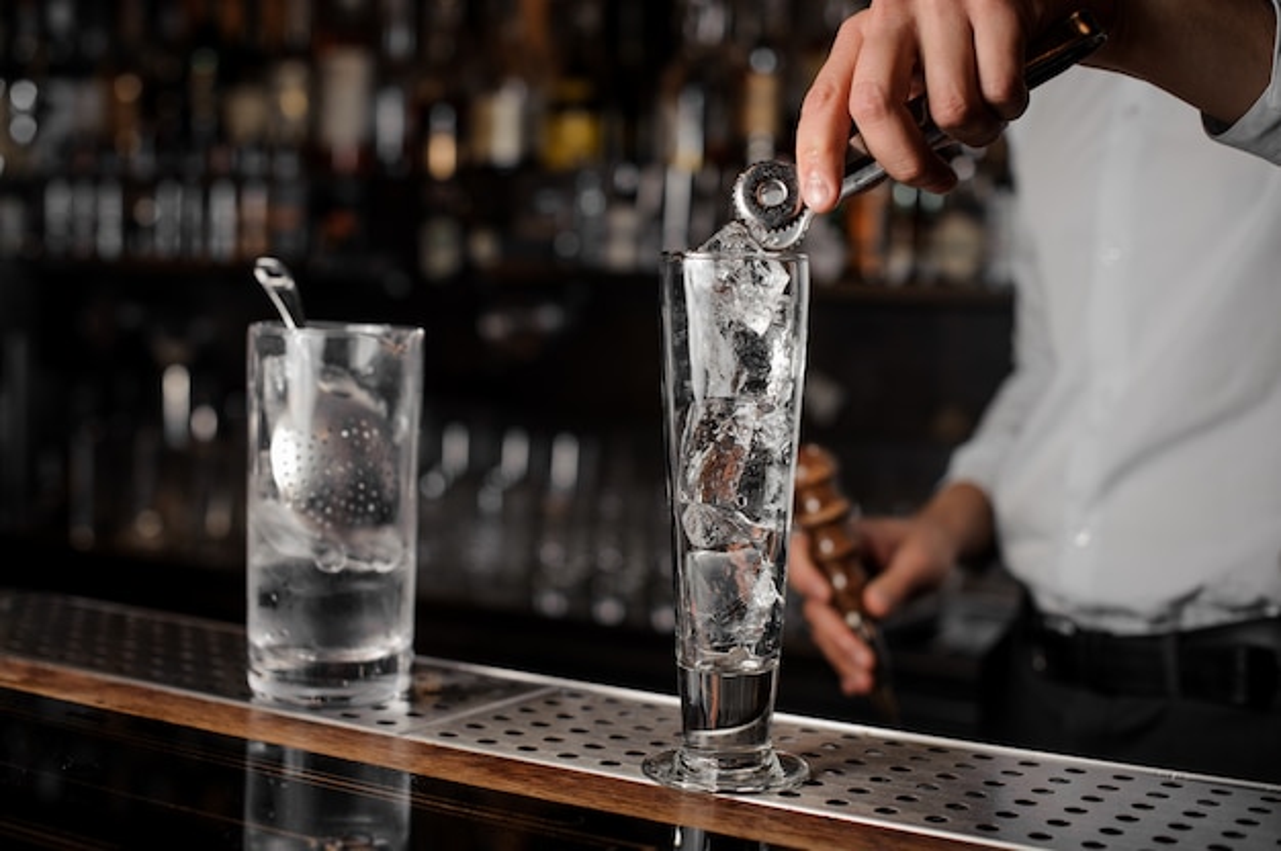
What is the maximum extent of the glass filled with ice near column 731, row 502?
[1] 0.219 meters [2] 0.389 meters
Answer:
[1]
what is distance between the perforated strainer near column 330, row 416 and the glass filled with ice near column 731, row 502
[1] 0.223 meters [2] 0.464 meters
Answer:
[1]
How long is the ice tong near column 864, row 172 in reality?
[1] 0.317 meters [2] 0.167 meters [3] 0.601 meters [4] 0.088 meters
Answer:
[2]
